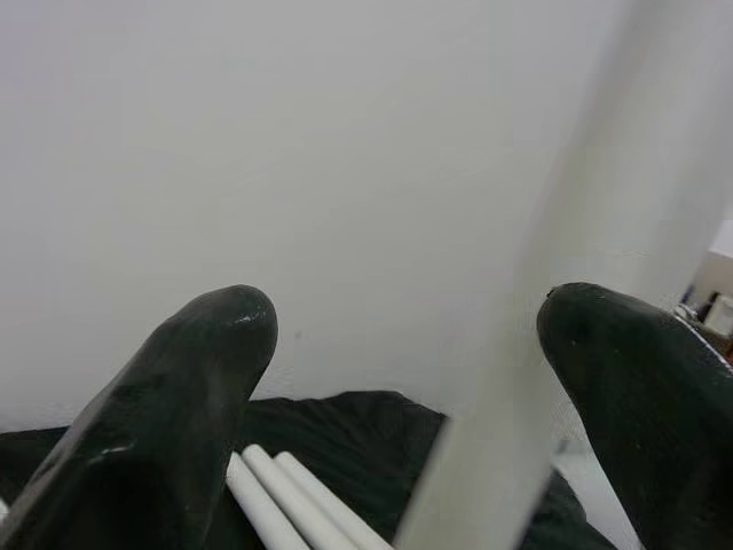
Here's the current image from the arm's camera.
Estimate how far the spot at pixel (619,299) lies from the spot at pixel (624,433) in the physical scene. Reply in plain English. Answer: That's roughly 1.0 in.
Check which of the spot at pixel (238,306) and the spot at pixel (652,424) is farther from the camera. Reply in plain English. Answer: The spot at pixel (238,306).
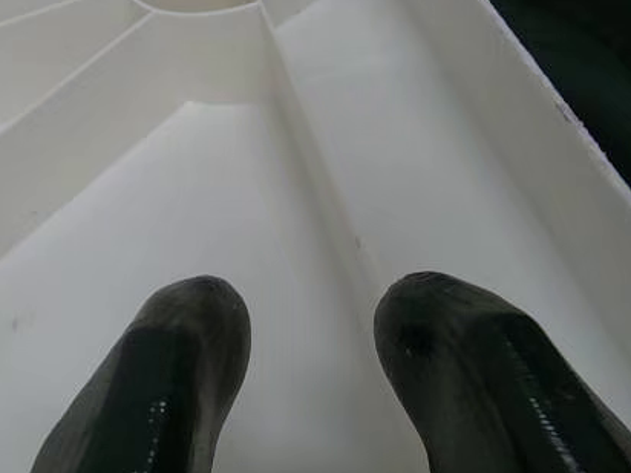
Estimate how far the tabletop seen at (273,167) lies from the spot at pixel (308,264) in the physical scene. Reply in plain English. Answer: That's roughly 1.4 in.
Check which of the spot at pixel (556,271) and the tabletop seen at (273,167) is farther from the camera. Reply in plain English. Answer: The tabletop seen at (273,167).
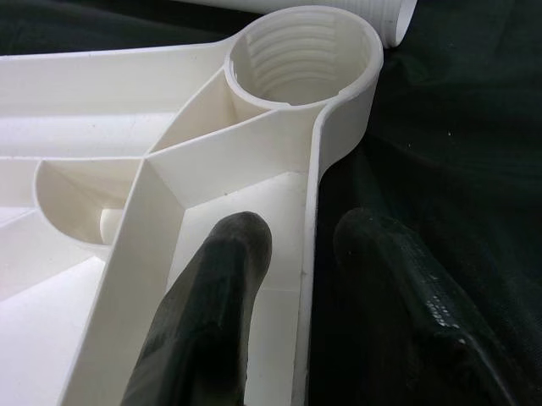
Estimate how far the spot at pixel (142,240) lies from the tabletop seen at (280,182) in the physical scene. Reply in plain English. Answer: That's roughly 2.3 in.
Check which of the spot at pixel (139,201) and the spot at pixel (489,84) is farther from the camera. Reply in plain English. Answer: The spot at pixel (489,84).
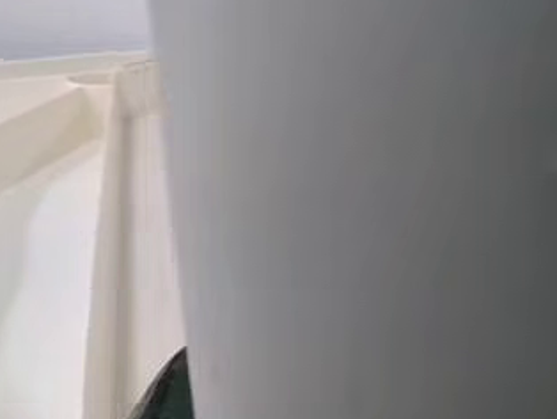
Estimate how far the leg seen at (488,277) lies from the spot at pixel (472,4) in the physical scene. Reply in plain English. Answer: That's roughly 0.7 in.
